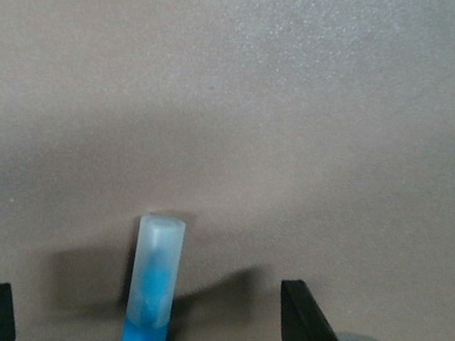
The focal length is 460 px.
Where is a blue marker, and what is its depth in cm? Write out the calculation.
Location: (160, 233)
Edge pixels: (127, 308), (169, 315)
Span in pixels = √((169 - 127)² + (315 - 308)²) = 43 px
Real span ≈ 1.5 cm
Depth = focal length × real span / span in pixels = 460 × 1.5 / 43 = 16.0 cm
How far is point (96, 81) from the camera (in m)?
0.160
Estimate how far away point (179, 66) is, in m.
0.161
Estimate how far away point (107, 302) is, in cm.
16.4
